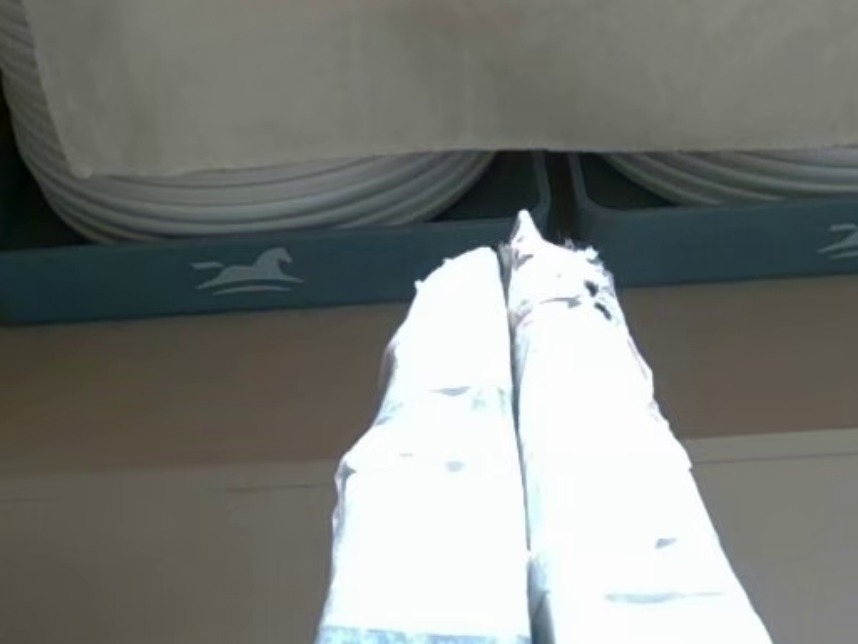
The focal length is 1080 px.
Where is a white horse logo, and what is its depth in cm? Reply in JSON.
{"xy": [238, 278], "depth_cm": 44.2}
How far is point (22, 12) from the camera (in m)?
0.384
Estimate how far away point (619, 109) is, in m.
0.393
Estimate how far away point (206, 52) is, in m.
0.376
